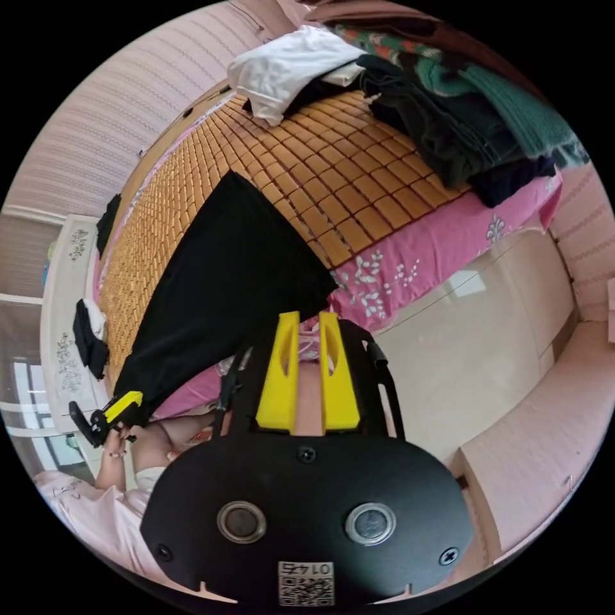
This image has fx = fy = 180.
Depth reading at point (241, 334)?
Around 24.0 centimeters
Kindly provide the distance between point (241, 334) and point (394, 219).
Around 24.2 centimeters
does point (182, 338) sit further than 46 centimeters away from the lens
(Y/N)
N
the camera and point (400, 188) more than 10 centimeters apart? (Y/N)
Y
Give me the depth of point (398, 258).
Around 17.7 centimeters
Could you work out the distance between point (400, 188) and point (398, 258)?
Around 9.0 centimeters
How far is point (185, 429) from where the picture was taken?
Around 56.0 centimeters
please estimate depth for point (315, 324)
Around 22.0 centimeters
